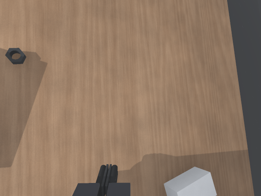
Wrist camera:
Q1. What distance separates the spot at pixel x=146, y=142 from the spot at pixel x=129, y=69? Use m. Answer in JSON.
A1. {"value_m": 0.088}

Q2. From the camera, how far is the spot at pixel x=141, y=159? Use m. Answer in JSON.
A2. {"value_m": 0.181}

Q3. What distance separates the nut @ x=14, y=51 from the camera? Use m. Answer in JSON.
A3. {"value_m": 0.145}

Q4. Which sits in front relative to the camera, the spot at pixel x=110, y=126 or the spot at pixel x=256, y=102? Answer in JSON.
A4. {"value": "spot at pixel x=110, y=126"}

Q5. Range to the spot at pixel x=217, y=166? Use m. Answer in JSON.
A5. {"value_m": 0.221}

